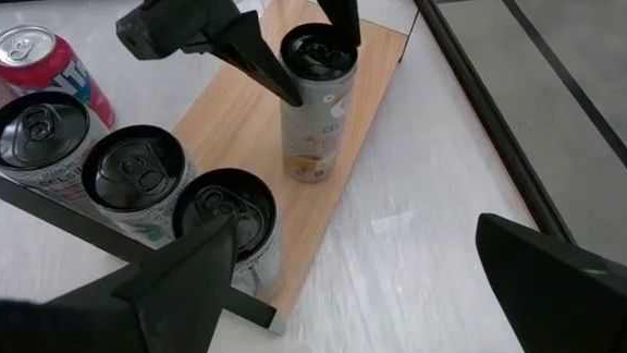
How much distance separates the camera from point (145, 208)?
Answer: 18.9 cm
farther from camera: point (83, 17) than point (214, 238)?
Answer: yes
What's the range from the camera to point (572, 101)?
Answer: 160.4 cm
Can you tell how far point (25, 147) is from the camera?
Answer: 20.2 cm
For this image, is point (613, 72) less than 77 cm away from the camera?
Answer: no
Judge whether point (370, 168) lies more than 60 cm away from the camera.
Answer: no
Distance between point (83, 17) and point (370, 168) please
Answer: 47.9 cm
